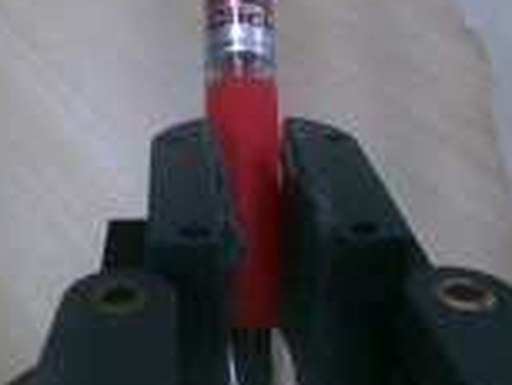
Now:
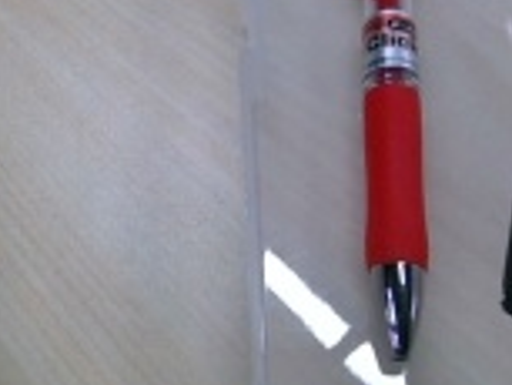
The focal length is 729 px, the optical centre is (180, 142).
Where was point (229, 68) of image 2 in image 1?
[461, 69]
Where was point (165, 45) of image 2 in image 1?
[388, 45]
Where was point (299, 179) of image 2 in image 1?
out of view
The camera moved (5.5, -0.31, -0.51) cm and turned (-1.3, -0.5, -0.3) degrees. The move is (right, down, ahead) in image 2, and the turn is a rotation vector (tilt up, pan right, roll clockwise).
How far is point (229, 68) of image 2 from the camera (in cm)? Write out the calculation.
Match in image 1: (461, 69)
Lens distortion: small
Corrected for the turn = (461, 69) rotated by (1.3, 0.5, 0.3) degrees = (469, 53)
Disparity in x = 469 − 229 = 240 px
Pixels from centre = 469 − 180 = 289 px
Depth = (focal length × move right − pixels from centre × move ahead) ÷ disparity = (729 × 5.5 − 289 × (-0.51)) ÷ 240 = (4009.5 − (-147.39)) ÷ 240 = 4156.89 ÷ 240 = 17.3 cm
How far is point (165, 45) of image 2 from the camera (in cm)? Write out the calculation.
Match in image 1: (388, 45)
Lens distortion: small
Corrected for the turn = (388, 45) rotated by (1.3, 0.5, 0.3) degrees = (396, 29)
Disparity in x = 396 − 165 = 231 px
Pixels from centre = 396 − 180 = 216 px
Depth = (focal length × move right − pixels from centre × move ahead) ÷ disparity = (729 × 5.5 − 216 × (-0.51)) ÷ 231 = (4009.5 − (-110.16)) ÷ 231 = 4119.66 ÷ 231 = 17.8 cm
